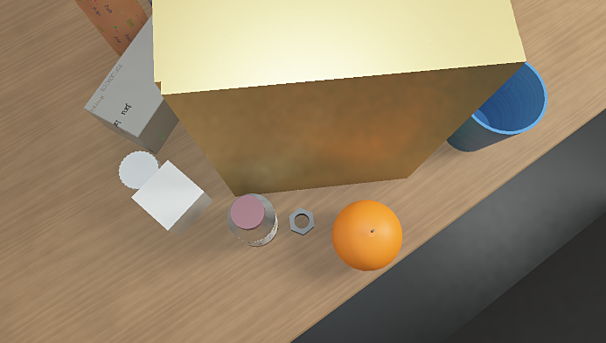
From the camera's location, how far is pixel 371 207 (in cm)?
45.3

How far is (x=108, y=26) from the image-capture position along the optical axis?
1.547 ft

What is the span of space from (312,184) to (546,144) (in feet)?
0.943

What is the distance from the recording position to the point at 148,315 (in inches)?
19.09

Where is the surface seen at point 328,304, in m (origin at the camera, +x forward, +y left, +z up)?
(0.488, -0.027, -0.142)

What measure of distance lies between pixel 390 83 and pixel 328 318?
37.52 inches

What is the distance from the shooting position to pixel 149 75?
479 millimetres

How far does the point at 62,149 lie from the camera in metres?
0.527

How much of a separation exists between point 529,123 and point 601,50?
23.0cm

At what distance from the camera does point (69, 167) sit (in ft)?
1.713

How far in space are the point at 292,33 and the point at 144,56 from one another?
291mm

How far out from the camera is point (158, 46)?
0.244m

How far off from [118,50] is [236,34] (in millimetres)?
332

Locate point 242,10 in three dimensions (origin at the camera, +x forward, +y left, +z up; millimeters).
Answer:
(250, 33, 89)

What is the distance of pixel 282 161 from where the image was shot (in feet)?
1.281

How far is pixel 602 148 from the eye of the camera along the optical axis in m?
1.225

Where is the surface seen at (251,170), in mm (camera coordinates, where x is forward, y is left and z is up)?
(408, 46, 1)
